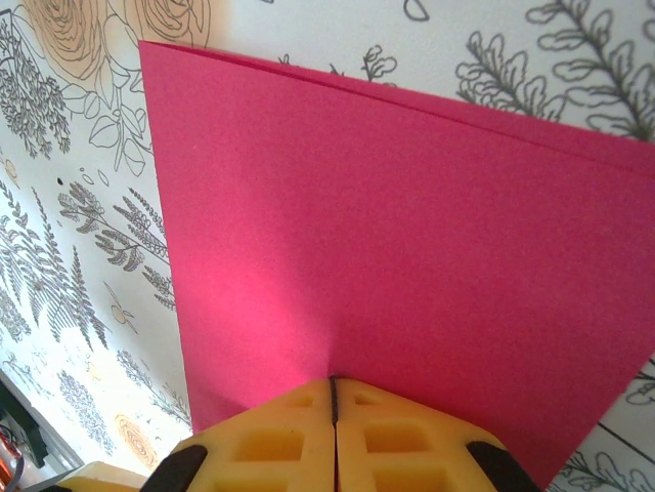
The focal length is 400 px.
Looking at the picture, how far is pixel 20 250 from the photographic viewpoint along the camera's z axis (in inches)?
7.48

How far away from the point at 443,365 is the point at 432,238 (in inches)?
0.96

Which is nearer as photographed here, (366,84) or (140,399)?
(366,84)

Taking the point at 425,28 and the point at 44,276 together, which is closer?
the point at 425,28

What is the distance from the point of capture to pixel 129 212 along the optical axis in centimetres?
11.7

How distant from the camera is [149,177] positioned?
0.104 meters

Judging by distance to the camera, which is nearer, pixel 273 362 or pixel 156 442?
pixel 273 362

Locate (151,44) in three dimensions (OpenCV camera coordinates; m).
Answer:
(-0.038, -0.042, 0.083)

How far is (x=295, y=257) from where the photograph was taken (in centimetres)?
8.2

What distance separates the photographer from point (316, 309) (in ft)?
0.275

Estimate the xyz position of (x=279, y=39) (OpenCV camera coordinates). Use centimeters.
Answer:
(-0.9, -3.5, 6.7)

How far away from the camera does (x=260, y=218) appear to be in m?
0.083

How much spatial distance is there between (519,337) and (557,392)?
0.011 m

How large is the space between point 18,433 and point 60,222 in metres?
0.346

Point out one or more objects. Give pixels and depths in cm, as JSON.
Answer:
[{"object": "patterned tablecloth", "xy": [82, 235], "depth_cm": 14.2}, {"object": "doubled sheet", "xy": [409, 226], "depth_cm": 6.4}]

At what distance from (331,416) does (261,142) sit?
0.170 feet

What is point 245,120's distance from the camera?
0.076 meters

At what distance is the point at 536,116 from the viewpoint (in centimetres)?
5.0
